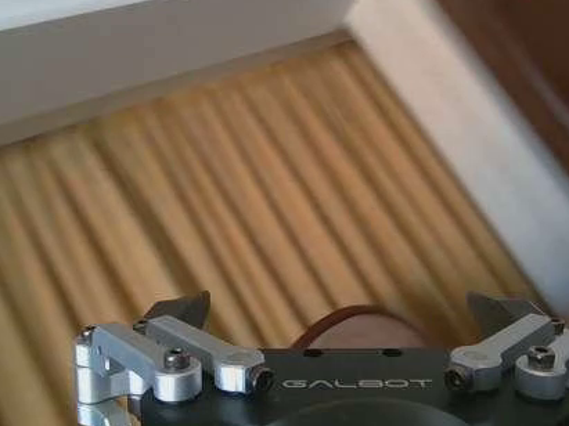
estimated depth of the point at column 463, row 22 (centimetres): 133.1
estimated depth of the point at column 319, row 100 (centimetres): 190.1
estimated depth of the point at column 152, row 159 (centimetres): 165.4
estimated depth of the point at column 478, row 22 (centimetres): 132.1
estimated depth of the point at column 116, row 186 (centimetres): 157.8
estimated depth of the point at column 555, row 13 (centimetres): 131.0
